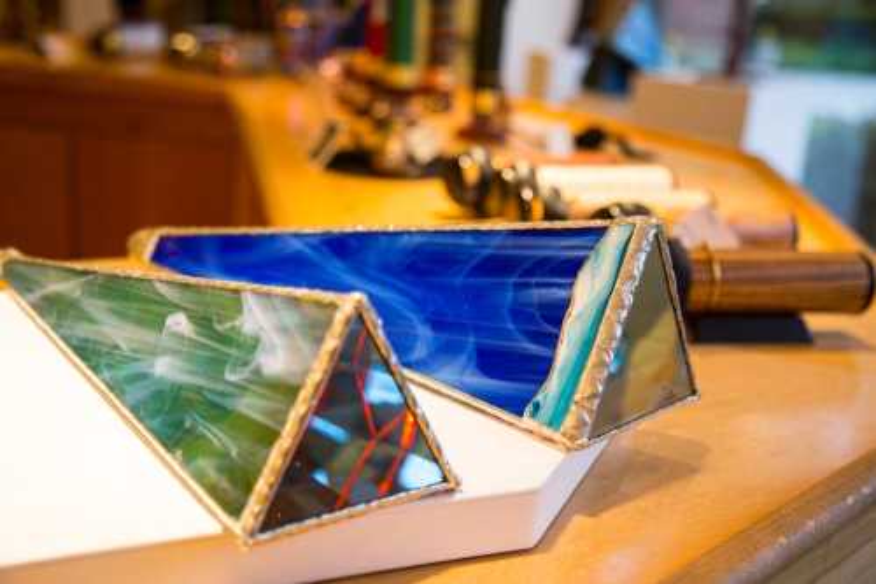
The overall length of the turquoise glass strip @ column 580, row 328 works out to 5.6 centimeters.
The estimated depth of the triangular glass sculpture @ column 463, row 299 from the camera is 50.5 centimeters.
Measured in 3D, the distance from the turquoise glass strip @ column 580, row 328 to the triangular glass sculpture @ column 463, row 299 is 4.5 centimeters.
